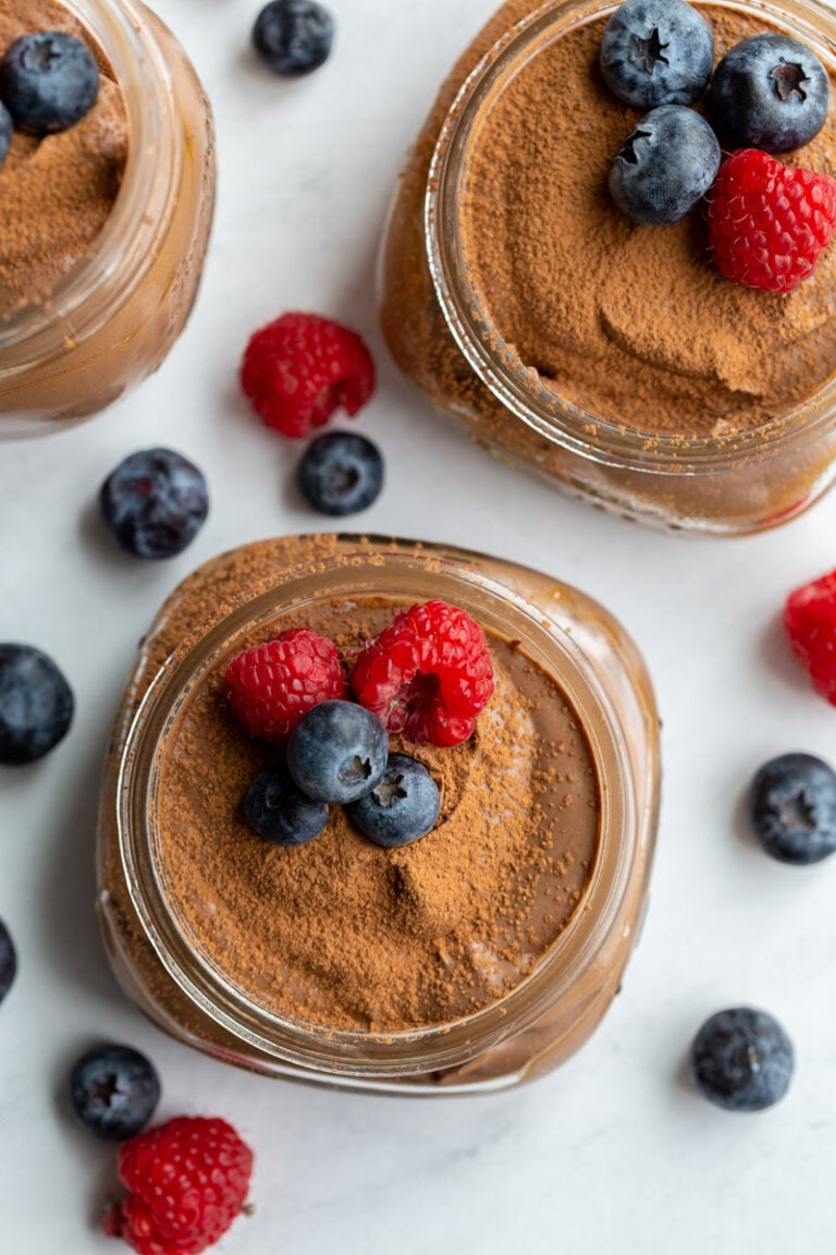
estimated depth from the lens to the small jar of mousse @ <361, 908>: 27.9 cm
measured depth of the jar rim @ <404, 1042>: 28.3 cm
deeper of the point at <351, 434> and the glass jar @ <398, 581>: The point at <351, 434>
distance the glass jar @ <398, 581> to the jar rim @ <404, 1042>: 6.3 cm
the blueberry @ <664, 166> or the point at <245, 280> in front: The blueberry @ <664, 166>
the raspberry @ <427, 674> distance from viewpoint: 27.1 cm
